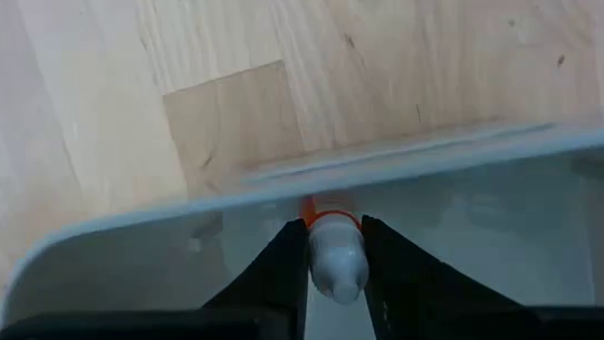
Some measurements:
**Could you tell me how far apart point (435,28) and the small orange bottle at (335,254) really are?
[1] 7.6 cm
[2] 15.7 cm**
[1] 7.6 cm

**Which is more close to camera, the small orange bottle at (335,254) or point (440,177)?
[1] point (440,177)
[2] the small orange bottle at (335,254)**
[2] the small orange bottle at (335,254)

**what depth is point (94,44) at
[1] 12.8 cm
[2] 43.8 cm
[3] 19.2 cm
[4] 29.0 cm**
[1] 12.8 cm

